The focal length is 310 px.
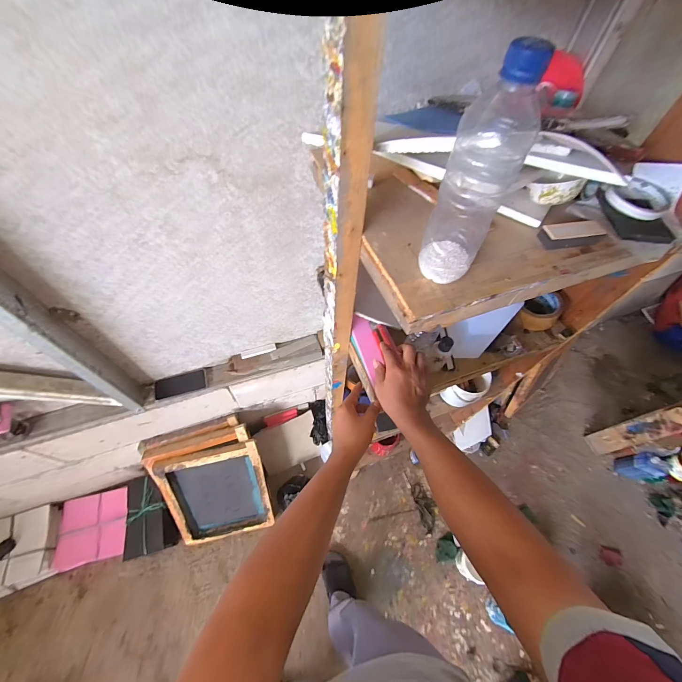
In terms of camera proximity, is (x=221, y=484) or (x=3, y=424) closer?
(x=3, y=424)

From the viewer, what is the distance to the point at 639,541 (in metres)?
1.229

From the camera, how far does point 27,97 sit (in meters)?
0.403

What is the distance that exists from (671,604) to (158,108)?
2.120m

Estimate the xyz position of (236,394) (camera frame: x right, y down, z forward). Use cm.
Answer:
(-37.1, 19.0, 108.5)

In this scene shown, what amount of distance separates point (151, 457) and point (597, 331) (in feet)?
7.753

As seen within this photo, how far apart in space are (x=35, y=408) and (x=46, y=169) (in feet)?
2.484

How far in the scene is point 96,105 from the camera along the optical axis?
43.0 centimetres

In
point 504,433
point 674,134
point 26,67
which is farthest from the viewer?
point 504,433

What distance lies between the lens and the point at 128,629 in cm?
110.5

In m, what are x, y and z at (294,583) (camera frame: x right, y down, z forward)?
(-0.053, 0.276, 0.350)

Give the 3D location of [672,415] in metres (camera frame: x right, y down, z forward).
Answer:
(1.219, 0.275, 1.129)

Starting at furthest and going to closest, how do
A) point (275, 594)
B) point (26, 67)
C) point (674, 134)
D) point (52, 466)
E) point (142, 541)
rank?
1. point (142, 541)
2. point (52, 466)
3. point (674, 134)
4. point (26, 67)
5. point (275, 594)

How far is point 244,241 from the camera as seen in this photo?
0.684 m

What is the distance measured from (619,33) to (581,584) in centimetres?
82.3

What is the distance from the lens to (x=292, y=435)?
1.365 metres

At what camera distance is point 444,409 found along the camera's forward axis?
92.8 cm

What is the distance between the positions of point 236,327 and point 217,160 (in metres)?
0.473

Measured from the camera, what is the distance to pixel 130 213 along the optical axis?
557 mm

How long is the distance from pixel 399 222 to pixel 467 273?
137 mm

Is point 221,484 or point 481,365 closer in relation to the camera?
point 481,365

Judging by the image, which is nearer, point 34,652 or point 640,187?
point 640,187

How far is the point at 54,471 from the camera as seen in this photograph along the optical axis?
1.048 meters
